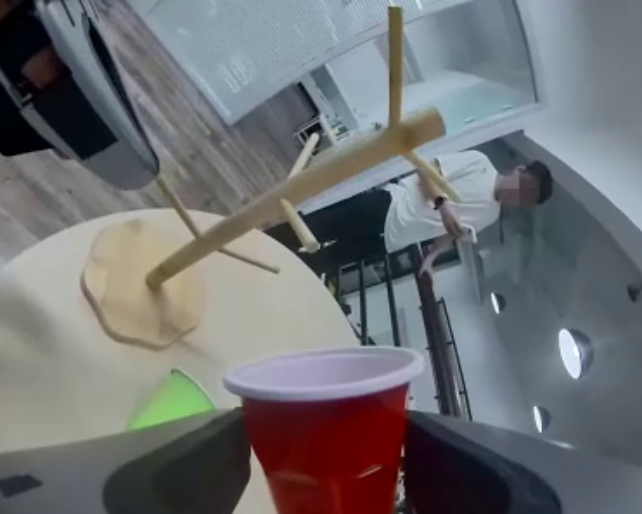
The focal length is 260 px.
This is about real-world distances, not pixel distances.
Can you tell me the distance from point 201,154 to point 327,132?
79.39 inches

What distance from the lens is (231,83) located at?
1.746 m

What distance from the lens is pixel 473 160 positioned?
3.791 feet

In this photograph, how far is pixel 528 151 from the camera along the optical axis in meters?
1.709

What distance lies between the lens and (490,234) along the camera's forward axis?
4429mm

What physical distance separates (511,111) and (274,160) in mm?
2084

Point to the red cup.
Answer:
[327, 462]

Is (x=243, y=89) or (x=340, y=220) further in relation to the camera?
(x=243, y=89)

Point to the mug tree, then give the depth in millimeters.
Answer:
(300, 189), 181 millimeters

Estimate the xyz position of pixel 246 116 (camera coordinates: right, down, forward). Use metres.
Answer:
(-0.687, -1.304, 2.263)

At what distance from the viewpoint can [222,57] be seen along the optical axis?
1.615 m

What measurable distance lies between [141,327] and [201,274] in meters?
0.128

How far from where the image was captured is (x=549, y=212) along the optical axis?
10.922 feet

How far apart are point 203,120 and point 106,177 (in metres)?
1.957

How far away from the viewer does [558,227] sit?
10.395ft

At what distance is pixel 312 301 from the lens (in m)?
0.631

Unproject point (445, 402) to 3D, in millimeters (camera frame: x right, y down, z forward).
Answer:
(501, 577, 888)

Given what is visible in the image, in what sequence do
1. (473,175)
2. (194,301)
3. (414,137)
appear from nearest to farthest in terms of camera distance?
(414,137) → (194,301) → (473,175)
